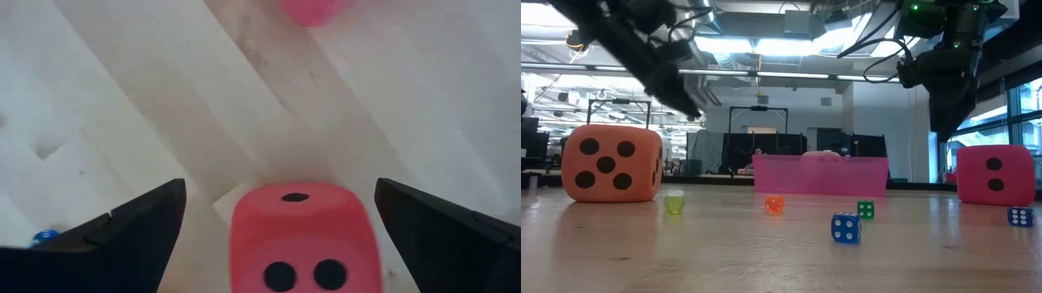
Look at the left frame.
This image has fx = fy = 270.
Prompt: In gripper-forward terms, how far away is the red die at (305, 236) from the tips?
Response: 7 mm

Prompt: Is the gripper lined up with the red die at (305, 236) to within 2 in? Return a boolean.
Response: true

